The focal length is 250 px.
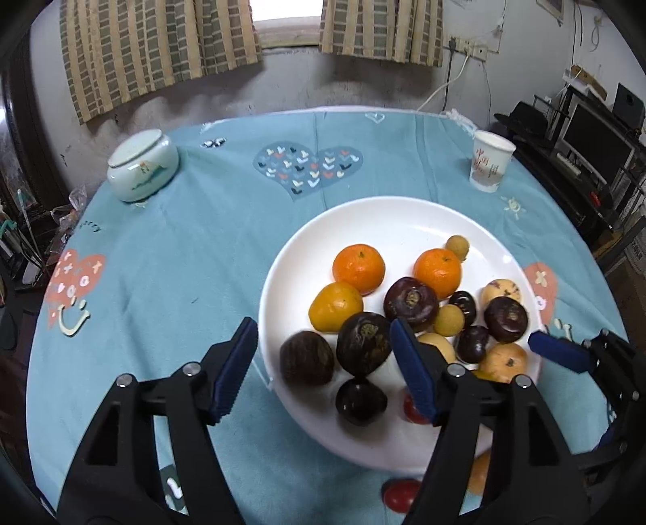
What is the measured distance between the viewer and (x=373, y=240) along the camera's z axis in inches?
9.74

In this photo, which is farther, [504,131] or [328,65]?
[504,131]

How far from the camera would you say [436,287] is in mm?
192

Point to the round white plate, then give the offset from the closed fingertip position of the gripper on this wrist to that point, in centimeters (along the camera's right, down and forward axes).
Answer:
(387, 218), offset (6.9, -7.5, 12.5)

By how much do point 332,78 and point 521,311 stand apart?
0.992 m

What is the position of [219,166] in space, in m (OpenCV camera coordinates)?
(-0.163, -0.140, 0.348)

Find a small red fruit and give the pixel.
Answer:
(400, 494)

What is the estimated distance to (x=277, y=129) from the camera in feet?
1.389

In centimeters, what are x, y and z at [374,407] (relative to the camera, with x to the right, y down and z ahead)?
(3.4, 9.9, 13.8)

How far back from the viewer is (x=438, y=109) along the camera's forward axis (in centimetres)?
88.4

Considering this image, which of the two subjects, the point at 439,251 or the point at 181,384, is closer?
the point at 181,384

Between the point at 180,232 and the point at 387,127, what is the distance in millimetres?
409

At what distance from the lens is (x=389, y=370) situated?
0.576ft

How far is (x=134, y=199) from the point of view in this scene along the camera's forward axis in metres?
0.311

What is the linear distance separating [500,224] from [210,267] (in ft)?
1.208

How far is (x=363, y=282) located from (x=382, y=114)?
0.428 metres

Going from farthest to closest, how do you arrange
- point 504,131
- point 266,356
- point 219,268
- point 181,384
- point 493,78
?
point 504,131 → point 493,78 → point 219,268 → point 266,356 → point 181,384

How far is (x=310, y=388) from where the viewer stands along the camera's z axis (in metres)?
0.156

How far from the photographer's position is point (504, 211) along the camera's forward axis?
0.291 metres
